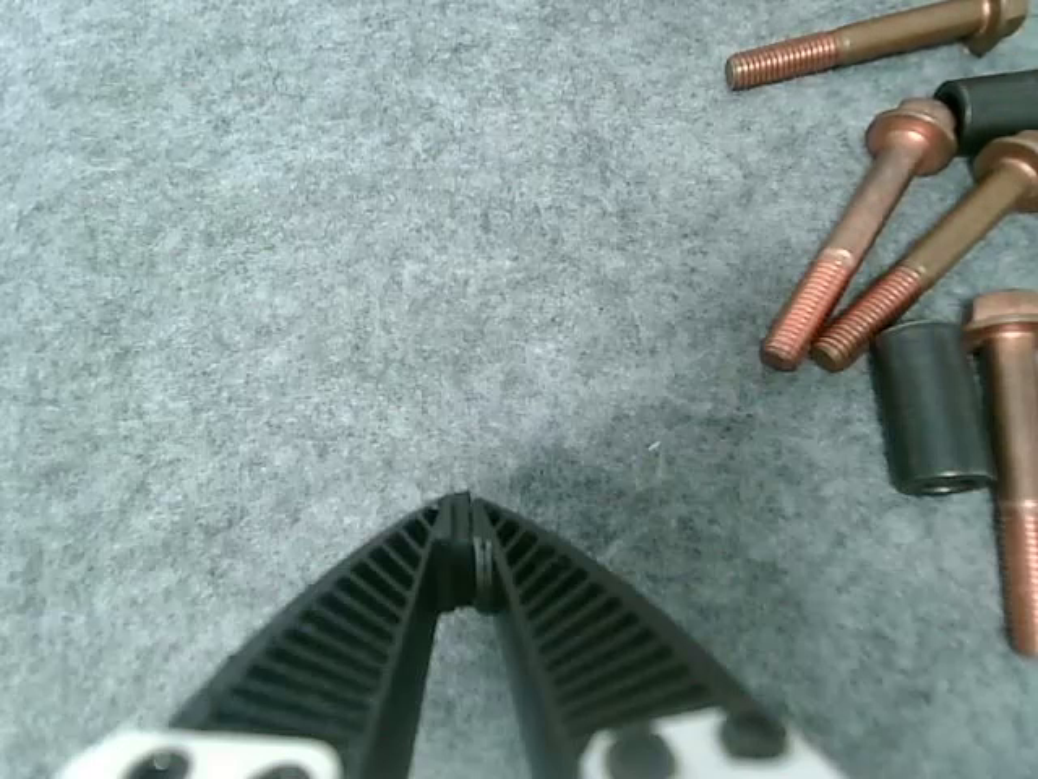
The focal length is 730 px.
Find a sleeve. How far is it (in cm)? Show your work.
Location: (933, 408)
Edge pixels: (917, 322), (946, 494)
Apparent size = √((946 - 917)² + (494 - 322)²) = 174 px
True size ≈ 3.6 cm
Distance = focal length × true size / apparent size = 730 × 3.6 / 174 = 15.1 cm
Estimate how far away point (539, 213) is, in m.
0.19
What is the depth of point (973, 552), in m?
0.15
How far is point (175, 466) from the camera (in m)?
0.17
